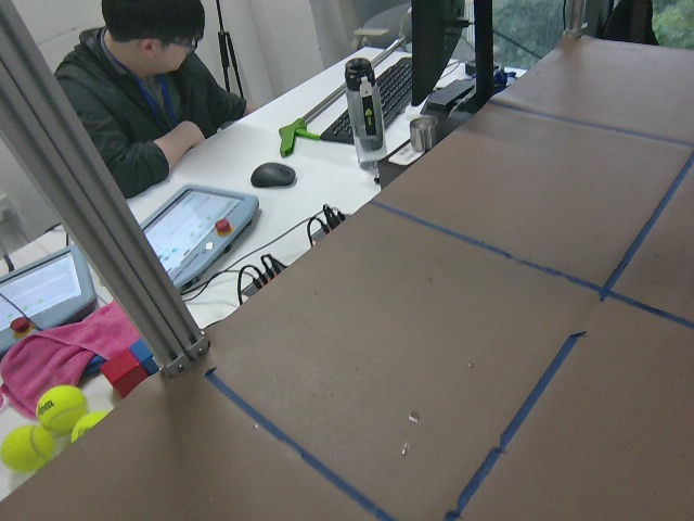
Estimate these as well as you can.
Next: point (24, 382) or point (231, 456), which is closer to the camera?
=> The closer one is point (231, 456).
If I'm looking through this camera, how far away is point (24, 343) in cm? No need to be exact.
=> About 87 cm.
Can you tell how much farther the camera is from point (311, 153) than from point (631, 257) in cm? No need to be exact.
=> Point (311, 153) is farther by 55 cm.
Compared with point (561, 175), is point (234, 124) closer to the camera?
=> No
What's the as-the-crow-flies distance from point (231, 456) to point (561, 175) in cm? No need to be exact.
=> Best guess: 66 cm.
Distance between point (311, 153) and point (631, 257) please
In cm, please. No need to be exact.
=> They're about 77 cm apart.
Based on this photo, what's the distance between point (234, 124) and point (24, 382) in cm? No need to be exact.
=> 86 cm or so.
